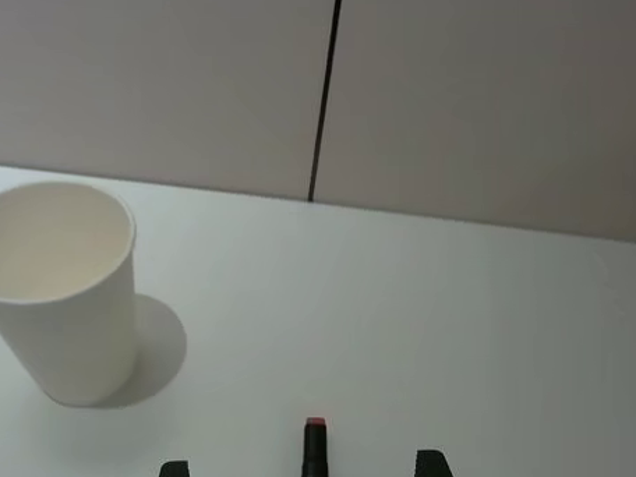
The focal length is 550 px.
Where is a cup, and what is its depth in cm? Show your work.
Position in the image: (39, 254)
Edges: (40, 183), (42, 389)
Apparent size = √((42 − 40)² + (389 − 183)²) = 206 px
Actual size ≈ 11.7 cm
Distance = focal length × actual size ÷ apparent size = 550 × 11.7 ÷ 206 = 31.2 cm
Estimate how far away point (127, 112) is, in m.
0.427
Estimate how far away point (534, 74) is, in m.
0.375
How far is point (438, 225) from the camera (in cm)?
47.7
